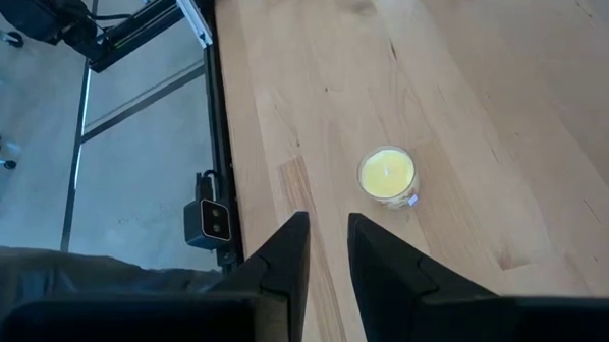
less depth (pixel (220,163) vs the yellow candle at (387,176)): yellow candle at (387,176)
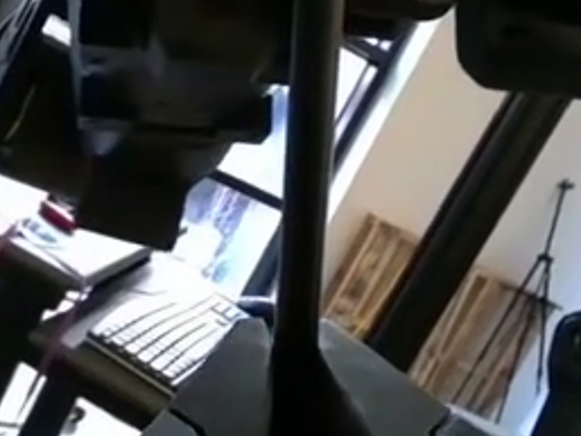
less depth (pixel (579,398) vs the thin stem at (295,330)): thin stem at (295,330)
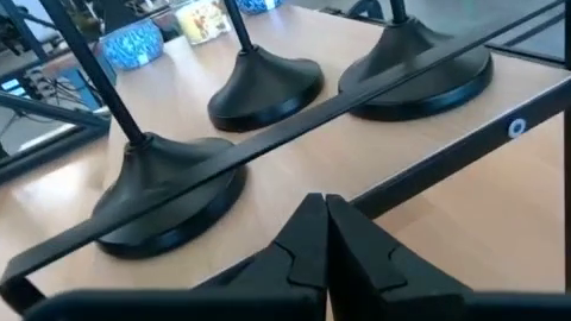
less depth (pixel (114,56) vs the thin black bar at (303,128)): thin black bar at (303,128)
